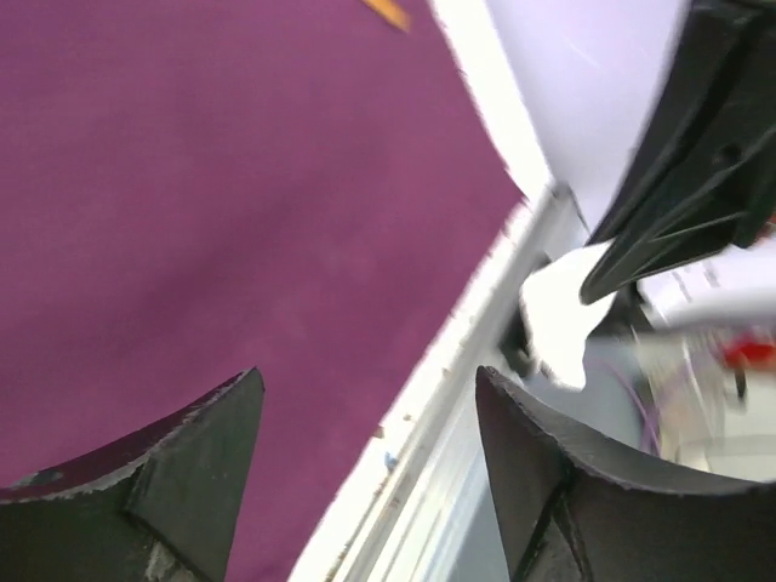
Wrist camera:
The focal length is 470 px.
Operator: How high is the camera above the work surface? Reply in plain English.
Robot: The camera is at 0.284 meters.
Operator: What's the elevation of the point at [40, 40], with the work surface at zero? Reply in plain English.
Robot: It's 0.000 meters up.
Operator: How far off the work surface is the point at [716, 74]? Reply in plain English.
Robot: It's 0.272 meters up.
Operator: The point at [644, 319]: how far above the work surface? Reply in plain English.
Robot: Its height is 0.151 meters.
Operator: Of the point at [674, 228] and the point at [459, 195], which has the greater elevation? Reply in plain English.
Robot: It's the point at [674, 228].
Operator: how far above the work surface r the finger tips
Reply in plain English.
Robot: The tips are 0.178 meters up.
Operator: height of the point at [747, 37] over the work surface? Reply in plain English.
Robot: Its height is 0.282 meters.
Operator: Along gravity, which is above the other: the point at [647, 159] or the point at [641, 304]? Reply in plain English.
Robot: It's the point at [647, 159].
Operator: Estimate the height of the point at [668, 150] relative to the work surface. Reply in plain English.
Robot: It's 0.251 meters up.
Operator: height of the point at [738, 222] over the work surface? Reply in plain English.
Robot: It's 0.267 meters up.
